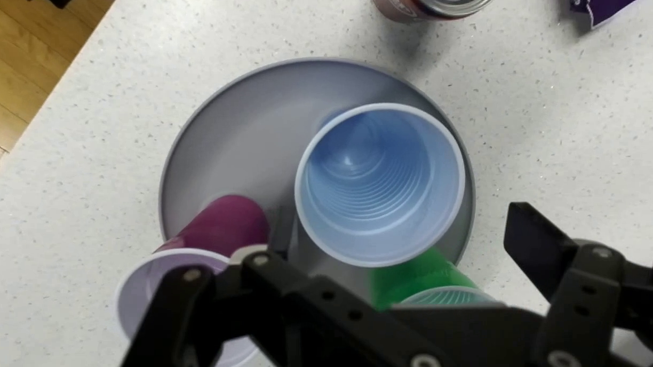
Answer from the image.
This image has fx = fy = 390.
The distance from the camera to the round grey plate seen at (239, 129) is 0.310 meters.
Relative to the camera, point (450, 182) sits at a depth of 0.219 meters.
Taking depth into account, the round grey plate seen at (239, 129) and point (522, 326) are 0.261 meters apart.
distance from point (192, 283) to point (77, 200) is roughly 0.287 meters
